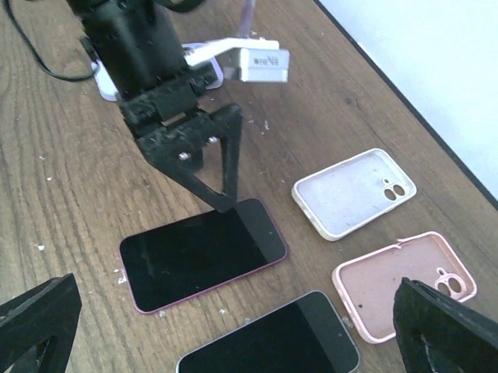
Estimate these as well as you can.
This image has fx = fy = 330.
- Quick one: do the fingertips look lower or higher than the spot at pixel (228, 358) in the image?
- higher
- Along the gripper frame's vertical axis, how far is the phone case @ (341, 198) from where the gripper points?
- down 10.3 cm
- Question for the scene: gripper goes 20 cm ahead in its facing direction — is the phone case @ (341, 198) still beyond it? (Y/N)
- Y
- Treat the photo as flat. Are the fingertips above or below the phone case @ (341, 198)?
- below
